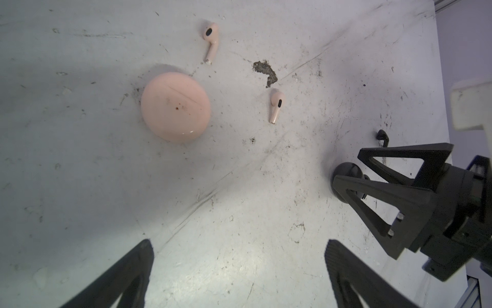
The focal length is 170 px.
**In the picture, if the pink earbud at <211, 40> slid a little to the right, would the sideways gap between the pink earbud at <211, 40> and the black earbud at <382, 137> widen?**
no

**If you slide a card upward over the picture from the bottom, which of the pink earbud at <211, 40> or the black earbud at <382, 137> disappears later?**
the pink earbud

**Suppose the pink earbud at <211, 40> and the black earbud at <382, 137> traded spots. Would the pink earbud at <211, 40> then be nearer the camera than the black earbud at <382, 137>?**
no

